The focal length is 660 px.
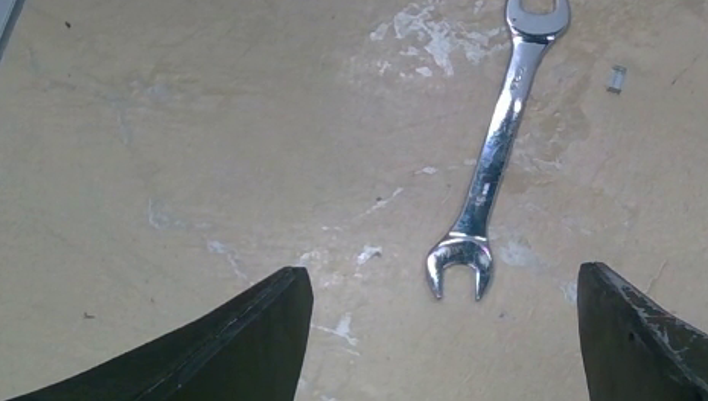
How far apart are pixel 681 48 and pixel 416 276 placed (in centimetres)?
18.4

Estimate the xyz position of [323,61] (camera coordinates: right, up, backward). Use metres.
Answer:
(-0.015, 0.073, -0.351)

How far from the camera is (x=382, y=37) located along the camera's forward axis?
0.347 m

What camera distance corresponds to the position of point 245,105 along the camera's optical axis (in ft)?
1.161

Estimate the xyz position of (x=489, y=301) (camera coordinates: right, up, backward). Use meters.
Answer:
(0.067, -0.049, -0.319)

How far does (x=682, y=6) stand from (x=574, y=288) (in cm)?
16.3

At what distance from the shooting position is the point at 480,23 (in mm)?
340

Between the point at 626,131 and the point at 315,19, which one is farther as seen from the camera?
the point at 315,19

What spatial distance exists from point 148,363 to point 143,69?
0.972 ft

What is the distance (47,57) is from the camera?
1.235 feet

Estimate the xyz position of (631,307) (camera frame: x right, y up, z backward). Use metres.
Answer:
(0.047, -0.018, -0.105)

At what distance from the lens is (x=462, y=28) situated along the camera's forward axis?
34.1cm

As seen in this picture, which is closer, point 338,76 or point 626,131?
point 626,131

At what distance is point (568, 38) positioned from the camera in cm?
33.1

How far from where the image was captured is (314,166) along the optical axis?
0.343 meters

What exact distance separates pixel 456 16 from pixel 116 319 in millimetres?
229

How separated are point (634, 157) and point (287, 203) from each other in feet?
0.586

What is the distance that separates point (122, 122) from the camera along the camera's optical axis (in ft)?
1.193

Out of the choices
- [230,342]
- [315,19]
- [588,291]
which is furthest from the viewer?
[315,19]

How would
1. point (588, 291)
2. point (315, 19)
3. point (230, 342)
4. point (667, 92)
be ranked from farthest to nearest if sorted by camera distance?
1. point (315, 19)
2. point (667, 92)
3. point (588, 291)
4. point (230, 342)

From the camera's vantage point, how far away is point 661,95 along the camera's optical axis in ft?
1.044

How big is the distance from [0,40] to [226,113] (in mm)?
134
